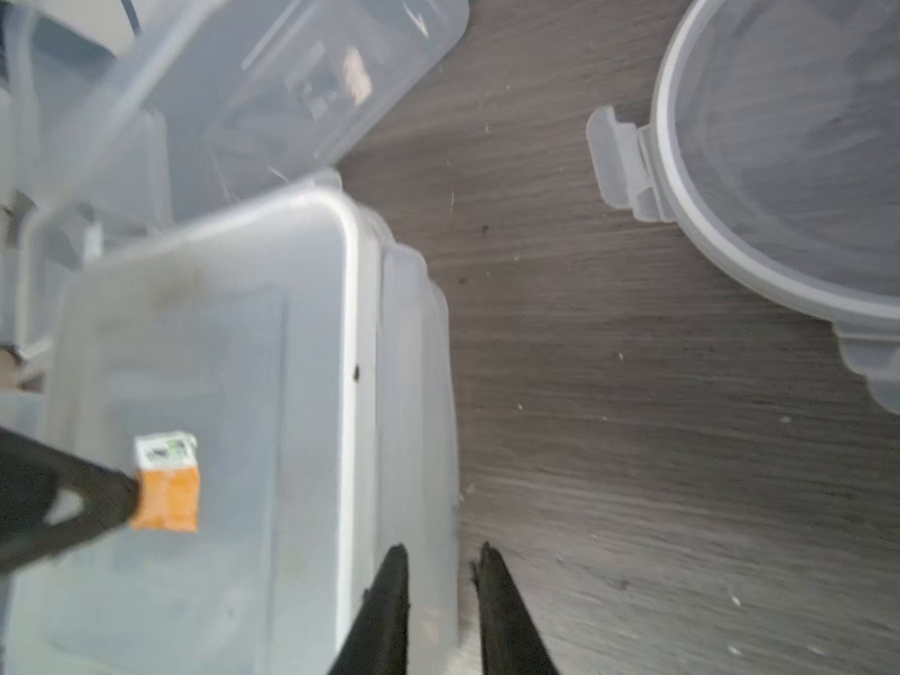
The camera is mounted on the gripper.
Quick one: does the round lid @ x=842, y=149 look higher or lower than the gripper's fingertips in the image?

Higher

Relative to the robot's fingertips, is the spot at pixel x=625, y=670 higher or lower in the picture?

Lower

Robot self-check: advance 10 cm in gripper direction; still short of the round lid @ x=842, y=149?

No

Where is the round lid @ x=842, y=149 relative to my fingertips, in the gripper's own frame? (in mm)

Right by 130 mm, up by 85 mm, forward by 85 mm

